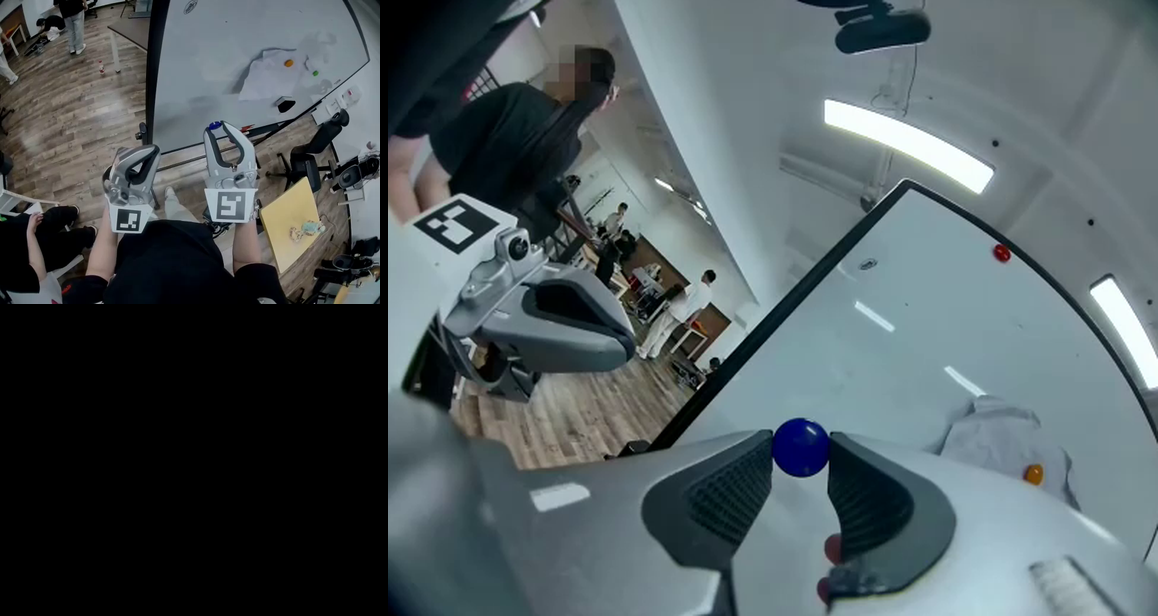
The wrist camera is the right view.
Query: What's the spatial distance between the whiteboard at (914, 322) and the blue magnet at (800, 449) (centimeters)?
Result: about 20 cm
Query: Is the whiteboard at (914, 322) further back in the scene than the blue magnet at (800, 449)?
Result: yes
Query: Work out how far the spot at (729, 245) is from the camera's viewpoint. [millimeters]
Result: about 3459 mm
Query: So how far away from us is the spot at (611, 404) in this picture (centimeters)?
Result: about 174 cm
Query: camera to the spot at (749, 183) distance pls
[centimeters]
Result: about 292 cm
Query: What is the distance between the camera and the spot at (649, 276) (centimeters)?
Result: about 478 cm
